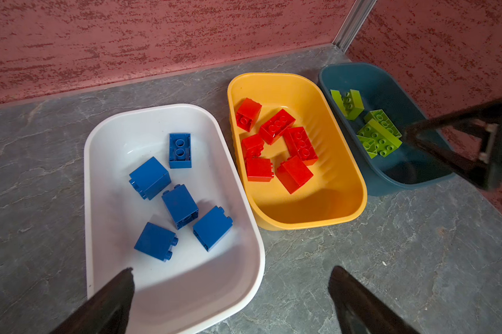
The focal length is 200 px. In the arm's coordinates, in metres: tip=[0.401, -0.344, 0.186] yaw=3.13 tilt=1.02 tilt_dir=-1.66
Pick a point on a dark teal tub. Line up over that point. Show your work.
Dark teal tub: pixel (409, 170)
Spot straight below the gripper: (211, 289)
Gap right in the image ≈ 0.351 m
Gap up in the image ≈ 0.175 m
Image right, in the arm's axes = (cos(yaw), sin(yaw)) = (cos(3.13), sin(3.13)) = (-1.000, 0.012)
Image up, in the arm's axes = (-sin(yaw), cos(yaw)) = (-0.012, -1.000)
Move = gap right × image right + gap up × image up = 0.351 × (-1.000, 0.012) + 0.175 × (-0.012, -1.000) = (-0.353, -0.171) m
New position = tip + move = (0.401, -0.344) + (-0.353, -0.171) = (0.048, -0.515) m
Distance to move = √((-0.353)² + (-0.171)²) = 0.392 m
Lined up before moving (within 0.02 m)? 0.392 ≥ 0.02, so no
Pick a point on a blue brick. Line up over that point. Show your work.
Blue brick: pixel (150, 178)
Spot straight below the gripper: (211, 289)
Gap right in the image ≈ -0.086 m
Gap up in the image ≈ 0.115 m
Image right, in the arm's axes = (cos(yaw), sin(yaw)) = (cos(3.13), sin(3.13)) = (-1.000, 0.012)
Image up, in the arm's axes = (-sin(yaw), cos(yaw)) = (-0.012, -1.000)
Move = gap right × image right + gap up × image up = -0.086 × (-1.000, 0.012) + 0.115 × (-0.012, -1.000) = (0.085, -0.116) m
New position = tip + move = (0.401, -0.344) + (0.085, -0.116) = (0.486, -0.460) m
Distance to move = √(0.085² + (-0.116)²) = 0.144 m
Lined up before moving (within 0.02 m)? 0.144 ≥ 0.02, so no
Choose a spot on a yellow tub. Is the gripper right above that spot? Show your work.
Yellow tub: pixel (328, 201)
Spot straight below the gripper: (211, 289)
Gap right in the image ≈ 0.174 m
Gap up in the image ≈ 0.108 m
Image right, in the arm's axes = (cos(yaw), sin(yaw)) = (cos(3.13), sin(3.13)) = (-1.000, 0.012)
Image up, in the arm's axes = (-sin(yaw), cos(yaw)) = (-0.012, -1.000)
Move = gap right × image right + gap up × image up = 0.174 × (-1.000, 0.012) + 0.108 × (-0.012, -1.000) = (-0.175, -0.106) m
New position = tip + move = (0.401, -0.344) + (-0.175, -0.106) = (0.226, -0.450) m
Distance to move = √((-0.175)² + (-0.106)²) = 0.205 m
Lined up (within 0.02 m)? 0.205 ≥ 0.02, so no
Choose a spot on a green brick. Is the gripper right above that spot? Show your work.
Green brick: pixel (387, 143)
Spot straight below the gripper: (211, 289)
Gap right in the image ≈ 0.301 m
Gap up in the image ≈ 0.208 m
Image right, in the arm's axes = (cos(yaw), sin(yaw)) = (cos(3.13), sin(3.13)) = (-1.000, 0.012)
Image up, in the arm's axes = (-sin(yaw), cos(yaw)) = (-0.012, -1.000)
Move = gap right × image right + gap up × image up = 0.301 × (-1.000, 0.012) + 0.208 × (-0.012, -1.000) = (-0.303, -0.204) m
New position = tip + move = (0.401, -0.344) + (-0.303, -0.204) = (0.098, -0.548) m
Distance to move = √((-0.303)² + (-0.204)²) = 0.365 m
Lined up (within 0.02 m)? 0.365 ≥ 0.02, so no
